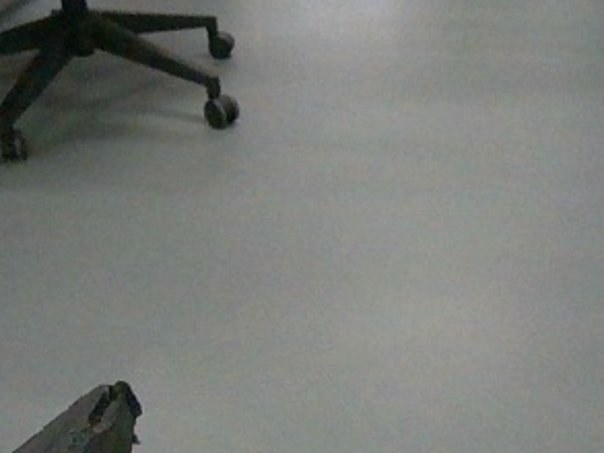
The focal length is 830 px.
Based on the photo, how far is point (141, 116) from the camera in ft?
5.431

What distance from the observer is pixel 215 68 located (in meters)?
1.854

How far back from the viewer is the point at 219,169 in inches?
56.56

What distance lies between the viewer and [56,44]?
1.607 meters

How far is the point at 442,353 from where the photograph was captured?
100.0 cm

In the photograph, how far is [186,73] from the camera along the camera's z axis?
1597 millimetres

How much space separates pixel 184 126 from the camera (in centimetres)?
159.7
